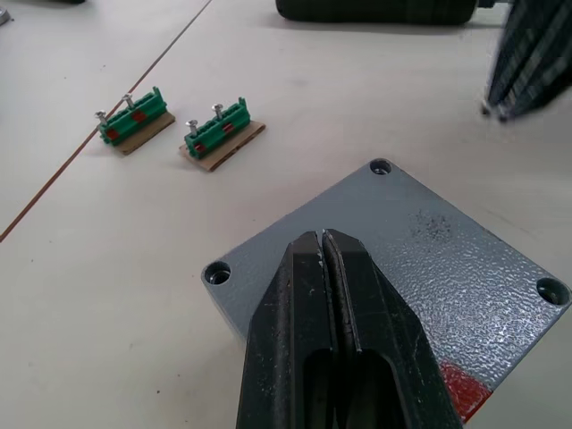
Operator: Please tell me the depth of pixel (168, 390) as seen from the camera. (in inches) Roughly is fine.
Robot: About 5 in
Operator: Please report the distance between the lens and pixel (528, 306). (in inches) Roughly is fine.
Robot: About 4 in
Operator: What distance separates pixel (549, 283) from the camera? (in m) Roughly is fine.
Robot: About 0.10 m
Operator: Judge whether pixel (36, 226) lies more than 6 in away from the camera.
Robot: Yes
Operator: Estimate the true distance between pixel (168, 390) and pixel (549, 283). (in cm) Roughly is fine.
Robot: About 14 cm
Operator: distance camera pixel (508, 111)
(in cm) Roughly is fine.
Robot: About 10 cm
